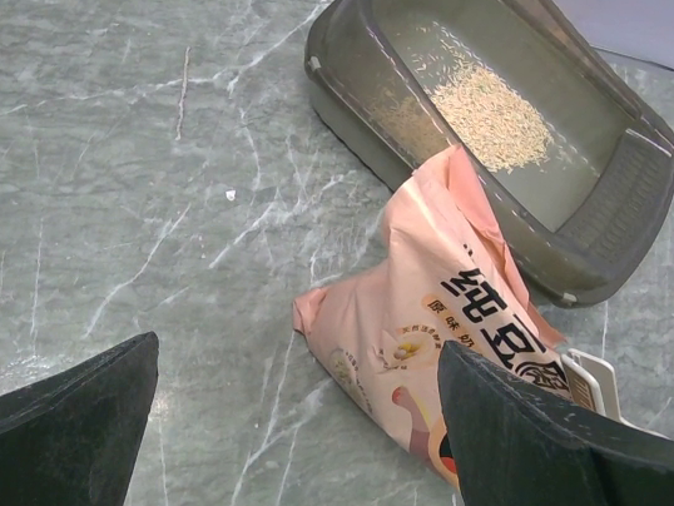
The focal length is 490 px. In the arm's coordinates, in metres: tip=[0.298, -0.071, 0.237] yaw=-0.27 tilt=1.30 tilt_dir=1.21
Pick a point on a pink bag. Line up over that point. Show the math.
Pink bag: pixel (447, 283)
Spot straight below the gripper: (212, 432)
Gap right in the picture ≈ 0.092 m
Gap up in the picture ≈ 0.059 m
Picture right, in the arm's axes = (cos(yaw), sin(yaw)) = (cos(-0.27), sin(-0.27)) = (0.964, -0.267)
Picture up, in the arm's axes = (-sin(yaw), cos(yaw)) = (0.267, 0.964)
Move = gap right × picture right + gap up × picture up = 0.092 × (0.964, -0.267) + 0.059 × (0.267, 0.964) = (0.104, 0.032) m
New position = tip + move = (0.298, -0.071) + (0.104, 0.032) = (0.402, -0.039) m
Length of the move = √(0.104² + 0.032²) = 0.109 m
Already lined up (within 0.02 m)? 0.109 ≥ 0.02, so no
